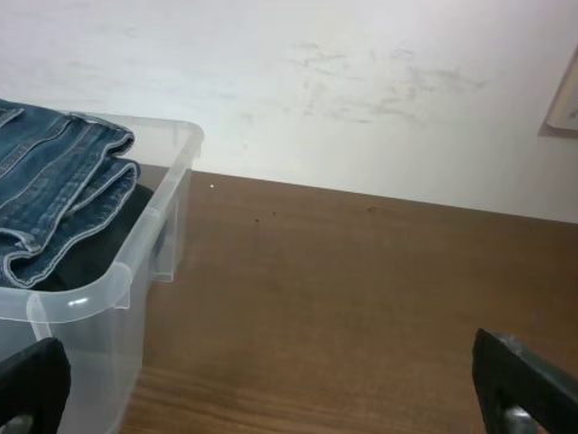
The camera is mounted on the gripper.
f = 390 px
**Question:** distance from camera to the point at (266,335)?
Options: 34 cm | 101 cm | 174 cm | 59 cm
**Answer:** 34 cm

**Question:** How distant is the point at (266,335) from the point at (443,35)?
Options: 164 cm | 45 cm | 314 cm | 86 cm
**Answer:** 45 cm

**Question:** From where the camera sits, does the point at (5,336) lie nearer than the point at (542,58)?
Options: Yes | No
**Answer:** Yes

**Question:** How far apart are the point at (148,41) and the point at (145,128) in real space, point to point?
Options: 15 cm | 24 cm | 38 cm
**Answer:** 24 cm

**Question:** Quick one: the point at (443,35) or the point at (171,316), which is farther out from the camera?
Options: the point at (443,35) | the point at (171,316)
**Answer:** the point at (443,35)

